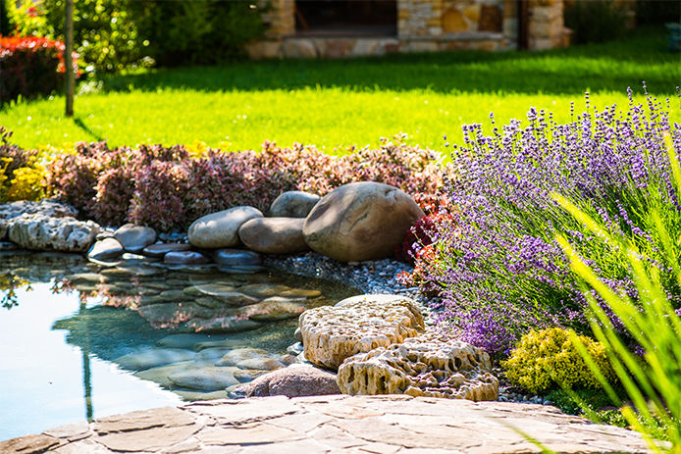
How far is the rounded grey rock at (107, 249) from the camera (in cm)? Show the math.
Edge pixels: (87, 254), (123, 248)
Real size ≈ 31.4 cm
Size in pixels = sqrt((123 - 87)^2 + (254 - 248)^2) = 36 px
Focal length ≈ 840 px
Depth = focal length * real size / size in pixels = 840 * 31.4 / 36 = 732.7 cm
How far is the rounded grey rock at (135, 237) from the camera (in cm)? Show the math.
Edge pixels: (114, 233), (156, 240)
Real size ≈ 36.5 cm
Size in pixels = sqrt((156 - 114)^2 + (240 - 233)^2) = 43 px
Depth = focal length * real size / size in pixels = 840 * 36.5 / 43 = 713.0 cm
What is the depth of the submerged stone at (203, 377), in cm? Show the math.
Edge pixels: (169, 379), (237, 379)
Real size ≈ 36.7 cm
Size in pixels = 237 - 169 = 68 px
Depth = focal length * real size / size in pixels = 840 * 36.7 / 68 = 453.4 cm
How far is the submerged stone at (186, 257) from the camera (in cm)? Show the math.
Edge pixels: (163, 259), (209, 259)
Real size ≈ 37.5 cm
Size in pixels = 209 - 163 = 46 px
Depth = focal length * real size / size in pixels = 840 * 37.5 / 46 = 684.8 cm
